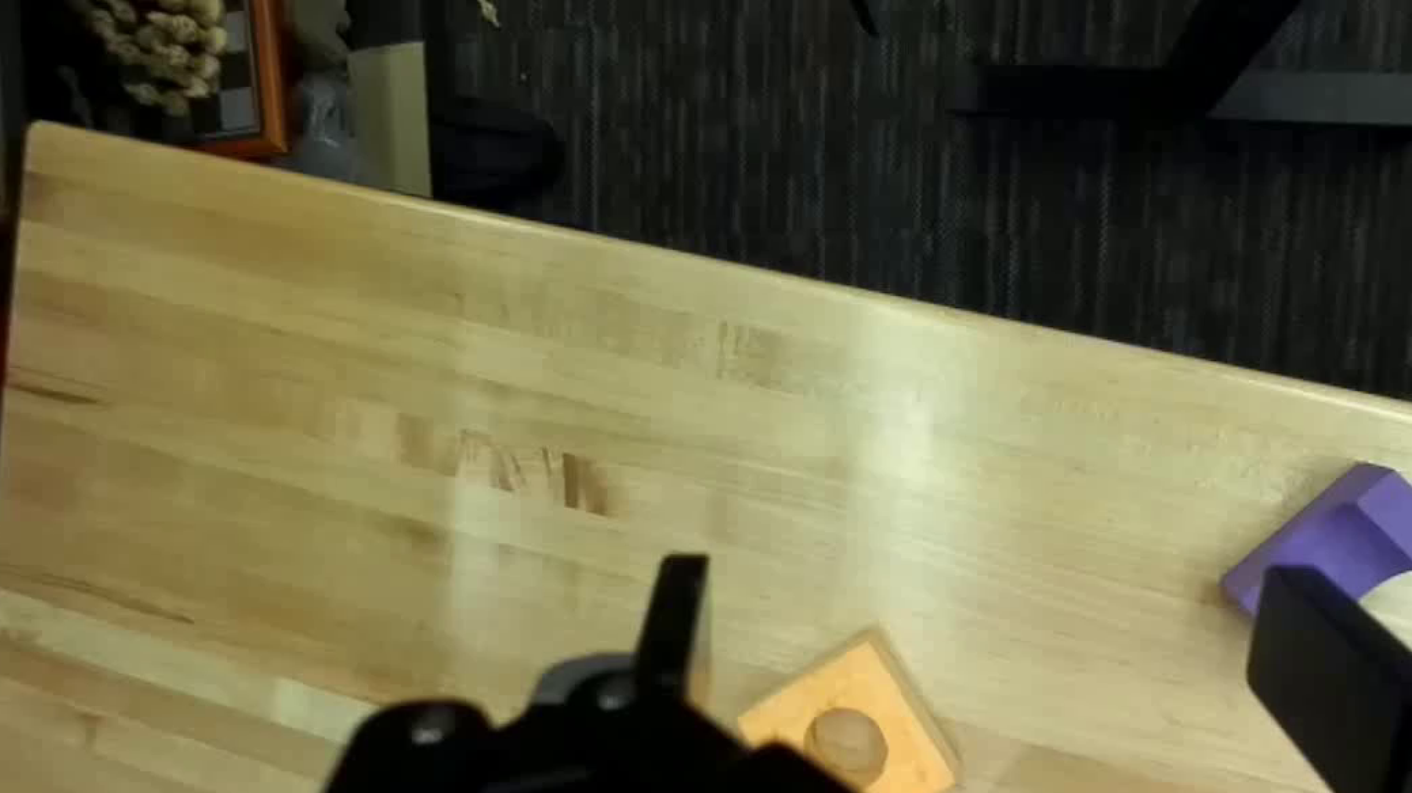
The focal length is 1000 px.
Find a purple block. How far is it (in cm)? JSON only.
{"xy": [1367, 534], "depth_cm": 38.9}
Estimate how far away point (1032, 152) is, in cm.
130.2
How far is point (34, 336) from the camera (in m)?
0.57
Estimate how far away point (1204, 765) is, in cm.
44.5
